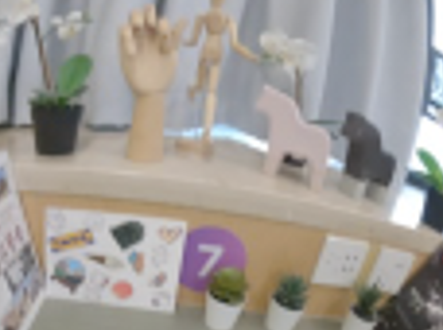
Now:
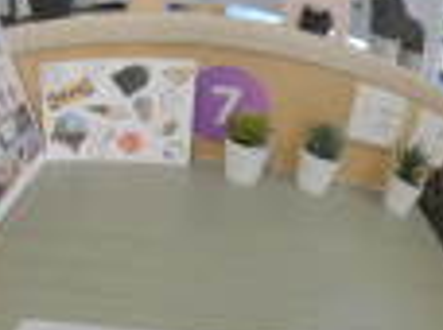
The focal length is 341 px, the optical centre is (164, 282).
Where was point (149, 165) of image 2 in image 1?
[138, 310]
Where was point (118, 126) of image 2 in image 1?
[113, 274]
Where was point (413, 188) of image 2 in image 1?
[368, 322]
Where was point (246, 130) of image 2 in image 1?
[226, 288]
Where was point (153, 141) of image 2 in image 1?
[143, 290]
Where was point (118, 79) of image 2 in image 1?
[116, 233]
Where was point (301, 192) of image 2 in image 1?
out of view
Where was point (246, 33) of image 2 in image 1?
[233, 196]
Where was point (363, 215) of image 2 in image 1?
out of view
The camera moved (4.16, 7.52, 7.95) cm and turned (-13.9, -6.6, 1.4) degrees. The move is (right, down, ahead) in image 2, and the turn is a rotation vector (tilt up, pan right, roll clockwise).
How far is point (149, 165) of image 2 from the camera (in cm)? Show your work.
In image 1: (138, 310)
Lens distortion: too large to triangulate
Estimated depth ~ 44.6 cm
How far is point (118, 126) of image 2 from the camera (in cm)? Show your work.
In image 1: (113, 274)
Lens distortion: too large to triangulate
Estimated depth ~ 41.9 cm
